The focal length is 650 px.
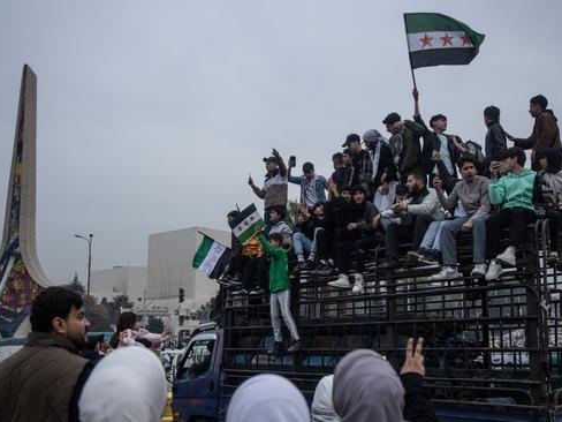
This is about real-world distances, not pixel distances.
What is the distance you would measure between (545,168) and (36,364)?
553 cm

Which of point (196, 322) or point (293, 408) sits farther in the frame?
point (196, 322)

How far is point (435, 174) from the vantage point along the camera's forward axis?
27.9 ft

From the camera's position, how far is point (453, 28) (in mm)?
9585

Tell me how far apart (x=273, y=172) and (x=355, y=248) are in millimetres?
4331

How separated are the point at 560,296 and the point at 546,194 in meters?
1.01

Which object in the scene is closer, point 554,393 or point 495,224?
point 554,393

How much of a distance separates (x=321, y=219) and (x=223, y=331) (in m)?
2.14

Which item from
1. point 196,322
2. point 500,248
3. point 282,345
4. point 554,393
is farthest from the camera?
point 196,322

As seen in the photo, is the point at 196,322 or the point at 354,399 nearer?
the point at 354,399

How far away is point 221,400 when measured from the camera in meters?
8.81

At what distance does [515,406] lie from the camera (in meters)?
5.18

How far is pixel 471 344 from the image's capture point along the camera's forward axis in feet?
23.2

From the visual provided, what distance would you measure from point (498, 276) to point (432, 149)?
135 inches

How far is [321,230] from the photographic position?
8531 millimetres

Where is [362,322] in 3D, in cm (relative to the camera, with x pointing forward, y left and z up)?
(690, -86, -118)

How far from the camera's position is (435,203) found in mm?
7389

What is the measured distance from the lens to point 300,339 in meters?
8.00

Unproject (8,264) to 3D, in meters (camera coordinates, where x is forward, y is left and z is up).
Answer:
(48.34, 19.67, -3.87)

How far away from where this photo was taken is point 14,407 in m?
2.92

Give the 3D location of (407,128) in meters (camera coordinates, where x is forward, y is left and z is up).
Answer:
(9.13, -1.77, 1.16)

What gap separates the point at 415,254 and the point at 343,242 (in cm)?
154

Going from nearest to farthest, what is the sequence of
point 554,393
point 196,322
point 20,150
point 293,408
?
point 293,408 < point 554,393 < point 20,150 < point 196,322
